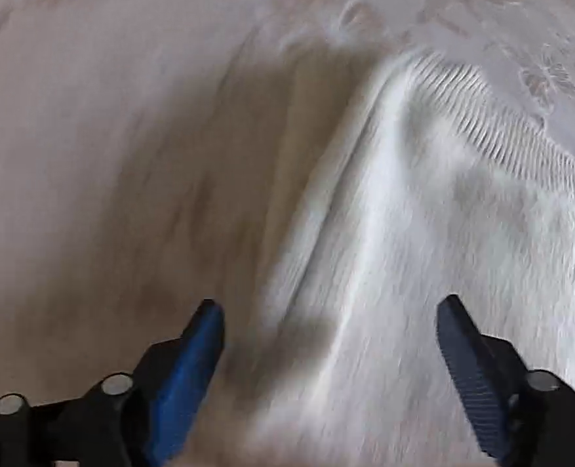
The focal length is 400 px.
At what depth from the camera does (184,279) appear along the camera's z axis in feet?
0.527

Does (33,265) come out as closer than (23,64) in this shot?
Yes

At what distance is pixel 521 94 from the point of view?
306mm

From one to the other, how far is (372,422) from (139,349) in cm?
9.6

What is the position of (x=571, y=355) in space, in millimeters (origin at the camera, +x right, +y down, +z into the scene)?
(164, 77, 188)

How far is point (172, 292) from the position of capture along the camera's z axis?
0.157 m

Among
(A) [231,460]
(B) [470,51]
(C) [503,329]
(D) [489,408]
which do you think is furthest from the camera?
(B) [470,51]

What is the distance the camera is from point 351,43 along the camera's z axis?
0.844ft

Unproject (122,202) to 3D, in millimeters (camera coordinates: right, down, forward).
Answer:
(-72, -12, 165)

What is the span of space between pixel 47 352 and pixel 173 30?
0.615 ft

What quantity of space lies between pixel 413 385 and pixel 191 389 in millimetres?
105

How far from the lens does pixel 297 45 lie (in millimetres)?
239

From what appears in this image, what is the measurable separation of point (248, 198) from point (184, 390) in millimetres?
111

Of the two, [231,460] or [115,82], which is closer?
[231,460]

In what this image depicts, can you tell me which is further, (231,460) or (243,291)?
(243,291)

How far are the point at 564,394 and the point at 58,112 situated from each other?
8.74 inches

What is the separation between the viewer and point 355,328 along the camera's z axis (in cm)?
16.2

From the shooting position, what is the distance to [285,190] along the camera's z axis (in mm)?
186

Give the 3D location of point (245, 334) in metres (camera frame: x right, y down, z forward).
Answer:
(-0.017, 0.040, 0.157)

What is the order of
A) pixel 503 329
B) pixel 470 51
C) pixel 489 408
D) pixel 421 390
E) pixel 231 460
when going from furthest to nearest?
1. pixel 470 51
2. pixel 503 329
3. pixel 421 390
4. pixel 231 460
5. pixel 489 408

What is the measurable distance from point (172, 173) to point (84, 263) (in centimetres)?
5.8

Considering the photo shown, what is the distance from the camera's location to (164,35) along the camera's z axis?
0.691 ft

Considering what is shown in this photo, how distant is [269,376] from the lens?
0.149 meters
